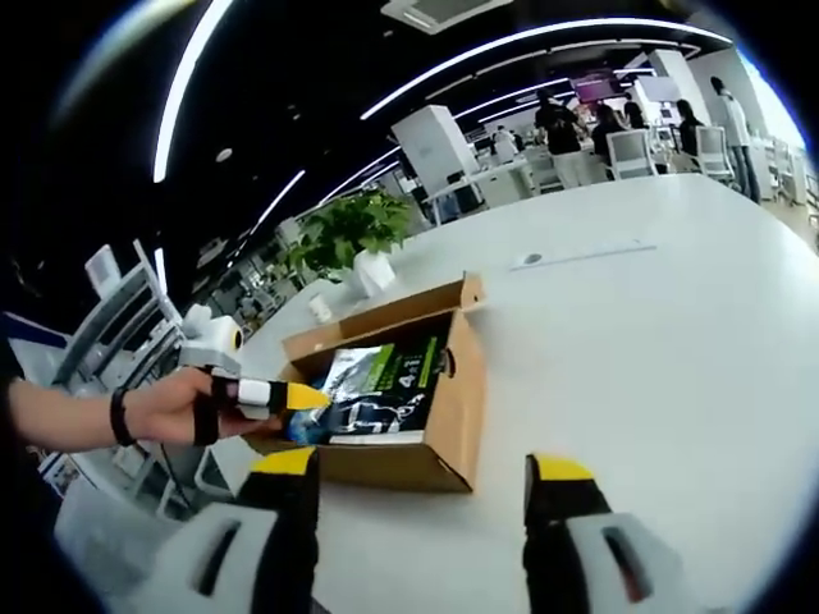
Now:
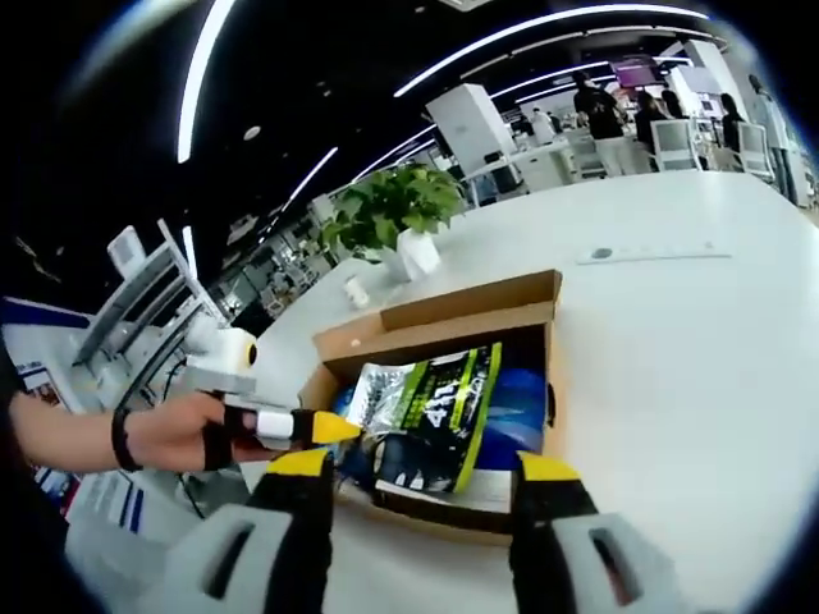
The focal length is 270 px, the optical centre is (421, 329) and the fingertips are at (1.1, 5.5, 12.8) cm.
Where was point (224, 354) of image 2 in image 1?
[214, 337]
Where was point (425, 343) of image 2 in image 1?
[368, 335]
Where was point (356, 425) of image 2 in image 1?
[325, 394]
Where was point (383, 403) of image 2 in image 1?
[345, 381]
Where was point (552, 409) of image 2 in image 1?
[451, 367]
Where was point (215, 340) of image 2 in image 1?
[207, 326]
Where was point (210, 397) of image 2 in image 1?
[200, 371]
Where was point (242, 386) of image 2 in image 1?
[229, 365]
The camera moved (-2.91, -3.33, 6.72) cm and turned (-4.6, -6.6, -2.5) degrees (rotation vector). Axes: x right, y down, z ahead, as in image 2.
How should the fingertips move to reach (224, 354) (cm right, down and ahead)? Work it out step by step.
Match in image 1: (214, 337)
Lens distortion: too large to triangulate
Depth by eye ≈ 19.6 cm
Right of the camera ≈ -17.9 cm
Down from the camera ≈ 2.3 cm
Offset = (right, down, depth) − fingertips = (-17.9, 2.3, 19.6) − (1.1, 5.5, 12.8) = (-19.0, -3.2, 6.8) cm
Between the fingers? no
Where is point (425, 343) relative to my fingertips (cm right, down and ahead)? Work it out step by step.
Match in image 1: (368, 335)
Lens distortion: small
With the camera's turn undone = (368, 335) rotated by (4.6, 6.6, 2.5) degrees = (400, 312)
Disparity in y = 312 − 343 = -31 px
Pixels from centre = 312 − 329 = -17 px
Depth = (focal length × move down − pixels from centre × move ahead) ÷ disparity = (270 × (-3.33) − (-17) × 6.72) ÷ (-31) = (-899.1 − (-114.24)) ÷ (-31) = -784.86 ÷ (-31) = 25.3 cm
Right of the camera = (x − centre x) × depth ÷ focal length = (425 − 421) × 25.3 ÷ 270 = 0.4 cm
Down from the camera = (y − centre y) × depth ÷ focal length = (343 − 329) × 25.3 ÷ 270 = 1.3 cm
Offset = (right, down, depth) − fingertips = (0.4, 1.3, 25.3) − (1.1, 5.5, 12.8) = (-0.7, -4.2, 12.5) cm
Between the fingers? no
